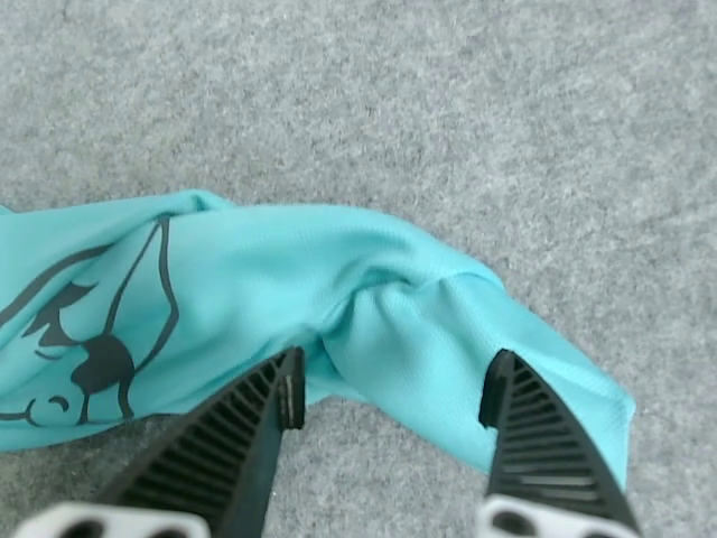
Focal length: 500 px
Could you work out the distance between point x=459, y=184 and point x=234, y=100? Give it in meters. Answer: 0.116 meters
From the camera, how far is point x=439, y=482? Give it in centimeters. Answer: 18.5 centimeters
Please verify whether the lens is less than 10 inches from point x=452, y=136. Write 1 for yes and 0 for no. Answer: 1
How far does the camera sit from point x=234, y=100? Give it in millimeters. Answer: 243 millimeters
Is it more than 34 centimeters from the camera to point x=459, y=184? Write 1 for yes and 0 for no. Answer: 0
